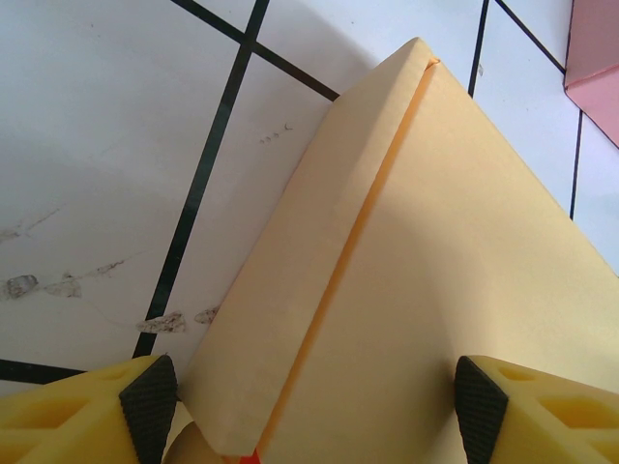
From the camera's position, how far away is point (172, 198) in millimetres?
100

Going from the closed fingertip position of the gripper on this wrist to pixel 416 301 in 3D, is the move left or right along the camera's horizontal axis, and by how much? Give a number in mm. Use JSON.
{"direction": "right", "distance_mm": 24}

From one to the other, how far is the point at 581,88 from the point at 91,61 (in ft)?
0.795

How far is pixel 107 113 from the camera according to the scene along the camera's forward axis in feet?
0.305

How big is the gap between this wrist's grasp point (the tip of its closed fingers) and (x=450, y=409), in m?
0.035

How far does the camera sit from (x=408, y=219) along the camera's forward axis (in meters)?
0.089

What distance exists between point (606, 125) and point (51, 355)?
30.0cm

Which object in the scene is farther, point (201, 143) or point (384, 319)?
point (201, 143)

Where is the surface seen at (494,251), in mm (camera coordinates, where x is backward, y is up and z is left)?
(-105, -5, -52)

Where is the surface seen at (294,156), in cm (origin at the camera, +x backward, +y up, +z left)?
(-12.0, 2.5, 0.4)

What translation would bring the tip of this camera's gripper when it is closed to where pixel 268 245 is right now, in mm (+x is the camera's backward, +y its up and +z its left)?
(-7, 31, 12)

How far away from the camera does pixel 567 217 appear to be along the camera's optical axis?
0.126 meters

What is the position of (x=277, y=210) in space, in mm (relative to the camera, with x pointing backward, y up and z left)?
(-113, 7, 9)

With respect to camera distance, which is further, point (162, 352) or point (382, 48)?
point (382, 48)

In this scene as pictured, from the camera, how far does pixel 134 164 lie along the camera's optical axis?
0.313ft

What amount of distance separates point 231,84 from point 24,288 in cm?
7.3

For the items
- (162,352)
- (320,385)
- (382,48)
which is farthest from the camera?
(382,48)

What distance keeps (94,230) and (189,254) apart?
2.3cm

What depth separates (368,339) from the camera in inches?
3.23

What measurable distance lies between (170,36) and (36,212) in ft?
0.186

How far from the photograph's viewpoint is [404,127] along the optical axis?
9.0cm

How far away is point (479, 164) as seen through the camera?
10.3cm

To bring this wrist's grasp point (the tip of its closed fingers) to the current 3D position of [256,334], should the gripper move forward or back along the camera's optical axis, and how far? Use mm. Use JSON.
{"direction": "back", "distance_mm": 18}

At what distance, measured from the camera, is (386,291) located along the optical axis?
3.35 inches

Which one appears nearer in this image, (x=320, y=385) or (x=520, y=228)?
(x=320, y=385)

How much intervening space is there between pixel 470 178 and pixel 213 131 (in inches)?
2.80

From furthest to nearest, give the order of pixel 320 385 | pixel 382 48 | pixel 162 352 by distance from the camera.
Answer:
pixel 382 48 > pixel 162 352 > pixel 320 385
